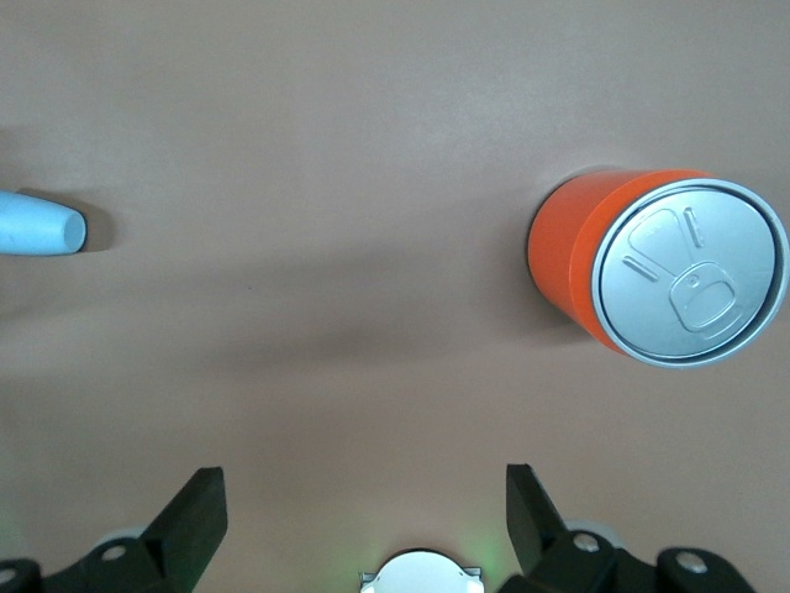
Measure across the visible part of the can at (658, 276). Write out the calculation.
Physical size ≈ 16.8 cm
Edge pixels: (658, 171), (658, 365)
Apparent size = 365 - 171 = 194 px
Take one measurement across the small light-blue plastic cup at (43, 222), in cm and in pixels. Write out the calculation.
Physical size ≈ 6.6 cm
Edge pixels: (43, 200), (43, 255)
Apparent size = 255 - 200 = 55 px
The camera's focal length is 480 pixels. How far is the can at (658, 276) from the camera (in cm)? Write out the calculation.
Distance from the camera = focal length * physical size / apparent size = 480 * 16.8 / 194 = 41.6 cm
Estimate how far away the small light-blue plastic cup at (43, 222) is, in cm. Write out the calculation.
Distance from the camera = focal length * physical size / apparent size = 480 * 6.6 / 55 = 57.6 cm
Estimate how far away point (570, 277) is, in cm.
44.0
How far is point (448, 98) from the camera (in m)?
0.56
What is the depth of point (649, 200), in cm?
38.6
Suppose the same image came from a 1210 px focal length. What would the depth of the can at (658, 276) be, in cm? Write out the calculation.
Distance from the camera = focal length * physical size / apparent size = 1210 * 16.8 / 194 = 104.8 cm
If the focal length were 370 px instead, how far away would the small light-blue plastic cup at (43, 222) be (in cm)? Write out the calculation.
Distance from the camera = focal length * physical size / apparent size = 370 * 6.6 / 55 = 44.4 cm
